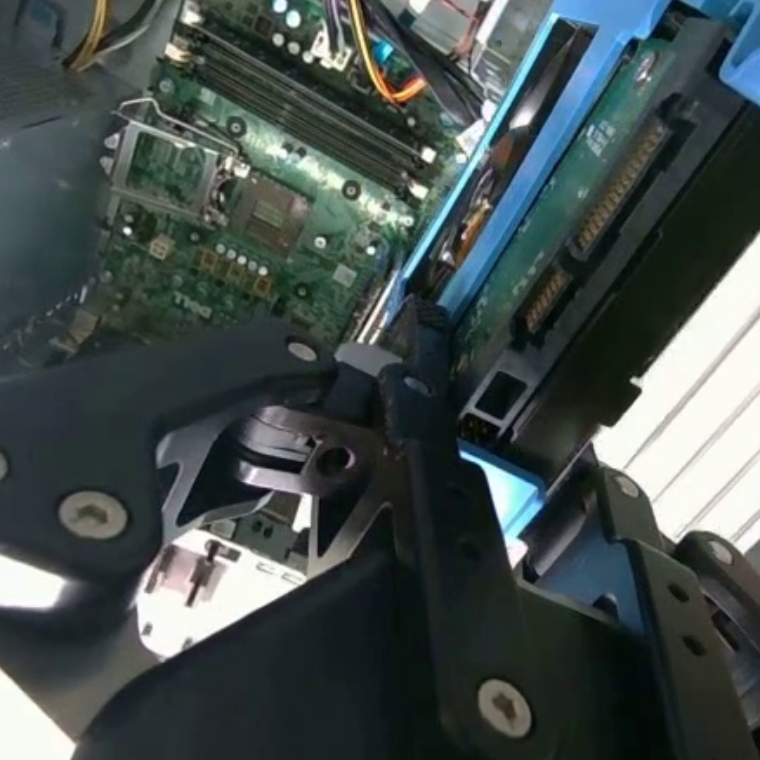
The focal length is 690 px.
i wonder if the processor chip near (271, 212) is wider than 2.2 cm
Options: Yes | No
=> Yes
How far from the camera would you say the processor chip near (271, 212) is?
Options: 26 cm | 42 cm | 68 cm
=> 42 cm
